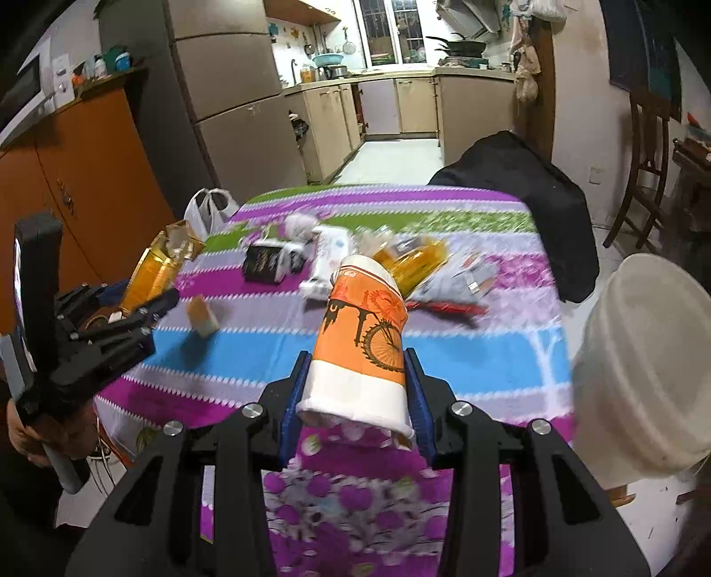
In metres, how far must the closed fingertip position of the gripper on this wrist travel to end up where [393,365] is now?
0.030

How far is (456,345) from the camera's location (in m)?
0.235

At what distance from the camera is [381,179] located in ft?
6.206

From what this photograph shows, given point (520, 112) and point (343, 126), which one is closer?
point (520, 112)

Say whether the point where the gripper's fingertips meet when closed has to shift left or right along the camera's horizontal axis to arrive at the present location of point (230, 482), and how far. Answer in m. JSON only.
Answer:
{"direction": "left", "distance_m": 0.031}

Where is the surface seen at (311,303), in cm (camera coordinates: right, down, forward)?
(-5.2, 1.2, 30.5)

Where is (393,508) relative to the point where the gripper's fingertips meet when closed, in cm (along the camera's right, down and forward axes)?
(2.4, 11.6, 1.7)

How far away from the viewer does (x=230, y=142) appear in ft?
2.660

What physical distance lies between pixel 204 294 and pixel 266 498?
29.5 cm

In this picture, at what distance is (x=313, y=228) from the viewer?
1.244 ft

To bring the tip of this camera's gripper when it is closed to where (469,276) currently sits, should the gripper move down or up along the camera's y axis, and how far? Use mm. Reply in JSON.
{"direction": "up", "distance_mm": 51}

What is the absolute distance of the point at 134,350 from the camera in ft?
0.428

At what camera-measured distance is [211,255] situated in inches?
17.08

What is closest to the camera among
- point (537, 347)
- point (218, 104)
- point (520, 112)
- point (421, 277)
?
point (537, 347)

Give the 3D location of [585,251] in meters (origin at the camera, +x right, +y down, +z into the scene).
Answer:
(0.958, -0.173, 0.835)

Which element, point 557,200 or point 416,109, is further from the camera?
point 416,109

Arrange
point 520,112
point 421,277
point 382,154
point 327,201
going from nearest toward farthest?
1. point 421,277
2. point 327,201
3. point 520,112
4. point 382,154

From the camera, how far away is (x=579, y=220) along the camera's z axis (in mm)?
820

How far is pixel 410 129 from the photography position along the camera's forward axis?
2.594 meters

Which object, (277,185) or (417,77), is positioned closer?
(277,185)

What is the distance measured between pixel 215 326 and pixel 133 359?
162mm

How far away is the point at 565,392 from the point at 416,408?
19.0 cm

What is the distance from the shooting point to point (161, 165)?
762 mm

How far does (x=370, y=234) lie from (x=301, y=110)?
1556 millimetres

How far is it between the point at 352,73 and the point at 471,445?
3.359 metres

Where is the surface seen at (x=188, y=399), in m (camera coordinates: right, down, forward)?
(-0.181, 0.114, 0.232)
